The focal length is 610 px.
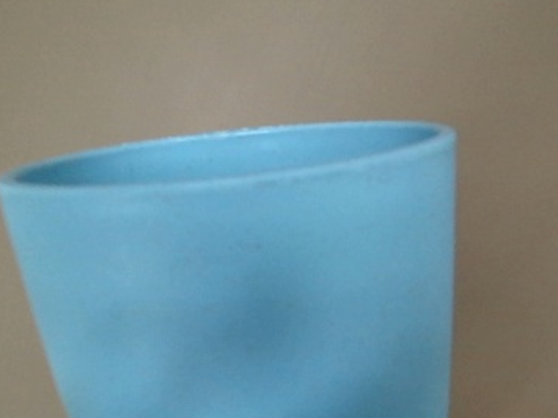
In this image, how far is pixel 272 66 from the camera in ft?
1.442

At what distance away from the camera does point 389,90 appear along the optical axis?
439 millimetres

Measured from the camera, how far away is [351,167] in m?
0.081

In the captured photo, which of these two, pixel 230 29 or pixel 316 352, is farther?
pixel 230 29

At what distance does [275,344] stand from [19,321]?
410 millimetres

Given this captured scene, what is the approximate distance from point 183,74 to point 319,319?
14.84 inches

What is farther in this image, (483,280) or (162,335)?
(483,280)

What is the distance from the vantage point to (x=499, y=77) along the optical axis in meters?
0.438

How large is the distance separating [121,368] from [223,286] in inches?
0.87

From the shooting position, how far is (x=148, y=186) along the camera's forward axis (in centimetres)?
7.9

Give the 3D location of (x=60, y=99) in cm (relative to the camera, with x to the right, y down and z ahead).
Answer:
(-15.0, -7.5, 44.1)

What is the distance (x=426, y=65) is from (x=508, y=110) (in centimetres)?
6.9

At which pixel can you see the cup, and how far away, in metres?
(252, 365), 0.087 metres

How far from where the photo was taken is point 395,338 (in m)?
0.094

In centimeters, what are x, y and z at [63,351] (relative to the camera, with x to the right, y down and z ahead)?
(-3.3, 2.2, 9.6)

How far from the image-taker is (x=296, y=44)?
1.440ft

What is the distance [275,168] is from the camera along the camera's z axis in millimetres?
141
